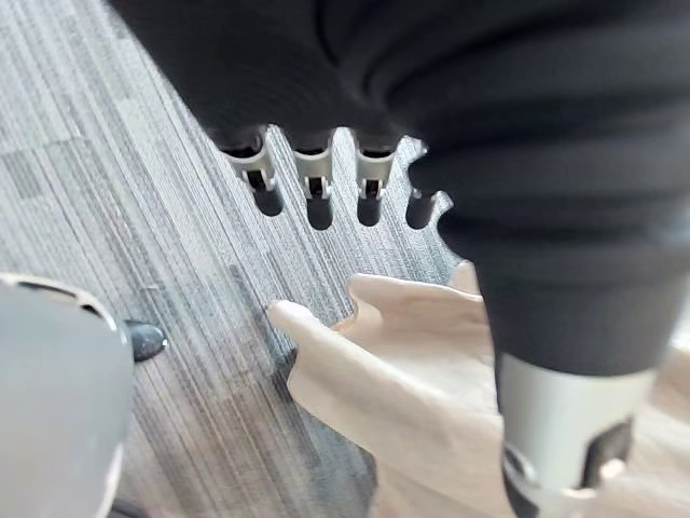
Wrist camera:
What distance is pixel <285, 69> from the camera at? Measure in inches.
Around 2.5 inches
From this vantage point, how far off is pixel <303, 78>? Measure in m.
Around 0.067 meters
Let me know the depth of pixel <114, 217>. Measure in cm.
Around 52.6 centimeters
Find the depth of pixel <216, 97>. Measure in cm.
Around 7.3 centimeters
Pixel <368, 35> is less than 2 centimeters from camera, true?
No
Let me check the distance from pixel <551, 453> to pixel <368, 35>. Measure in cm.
Around 8.2 centimeters
